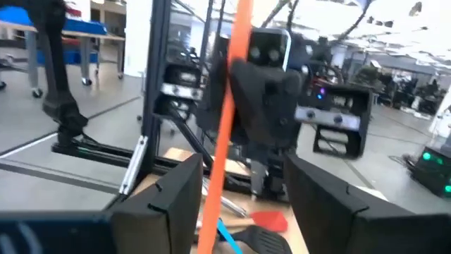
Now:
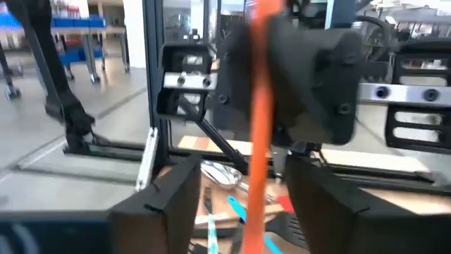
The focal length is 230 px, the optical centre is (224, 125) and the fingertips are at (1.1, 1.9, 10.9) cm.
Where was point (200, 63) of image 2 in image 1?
[192, 79]
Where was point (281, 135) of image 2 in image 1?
[242, 136]
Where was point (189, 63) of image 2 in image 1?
[183, 78]
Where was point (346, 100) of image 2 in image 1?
[285, 116]
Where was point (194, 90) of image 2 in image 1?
[184, 99]
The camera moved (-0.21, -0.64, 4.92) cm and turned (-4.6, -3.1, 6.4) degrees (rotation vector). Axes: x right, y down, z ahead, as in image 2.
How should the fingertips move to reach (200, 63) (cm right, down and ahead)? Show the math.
Match in image 1: (192, 79)
Lens distortion: small
With the camera's turn undone = (192, 79) rotated by (4.6, 3.1, -6.4) degrees = (198, 63)
Parallax in x = 198 - 200 = -2 px, too small to triangulate
Depth: about 16.4 cm
Right of the camera = (x - centre x) * depth / focal length = (200 - 224) * 16.4 / 230 = -1.7 cm
Down from the camera = (y - centre y) * depth / focal length = (63 - 125) * 16.4 / 230 = -4.4 cm
From the fingertips = (right, down, depth) - fingertips = (-1.7, -4.4, 16.4) - (1.1, 1.9, 10.9) = (-2.8, -6.3, 5.5) cm
Would closing now pinch that exact spot? no
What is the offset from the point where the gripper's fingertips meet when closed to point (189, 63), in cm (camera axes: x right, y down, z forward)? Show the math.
Match in image 1: (183, 78)
Lens distortion: small
With the camera's turn undone = (183, 78) rotated by (4.6, 3.1, -6.4) degrees = (189, 63)
Parallax in x = 189 - 189 = 0 px, too small to triangulate
Depth: about 16.3 cm
Right of the camera = (x - centre x) * depth / focal length = (189 - 224) * 16.3 / 230 = -2.5 cm
Down from the camera = (y - centre y) * depth / focal length = (63 - 125) * 16.3 / 230 = -4.4 cm
From the fingertips = (right, down, depth) - fingertips = (-2.5, -4.4, 16.3) - (1.1, 1.9, 10.9) = (-3.6, -6.3, 5.4) cm
Would closing now pinch that exact spot? no
